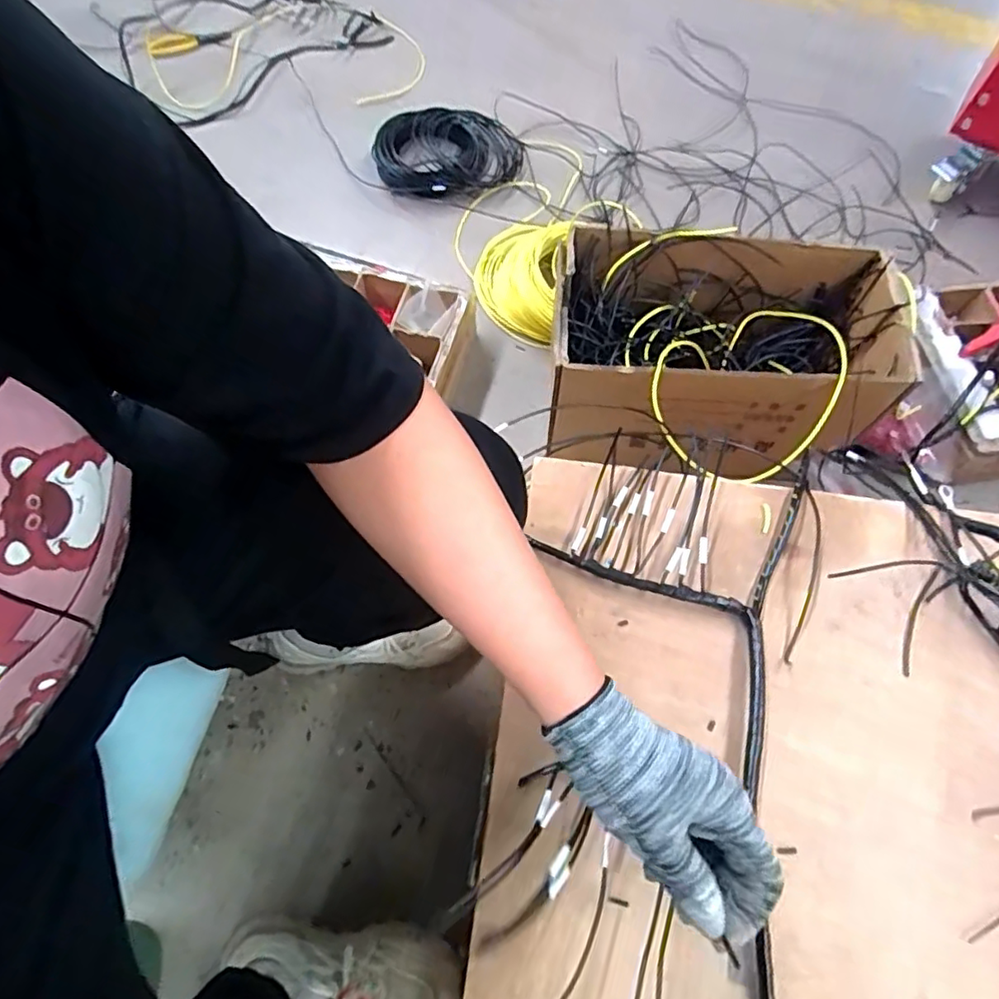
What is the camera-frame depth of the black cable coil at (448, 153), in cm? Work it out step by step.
Opposite edges: (371, 153), (525, 153)
Real size across the line of sight ≈ 28.1 cm
Size in the image = 525 - 371 = 154 px
Focal length ≈ 600 px
Distance from the camera = focal length * real size / size in the image = 600 * 28.1 / 154 = 109.5 cm
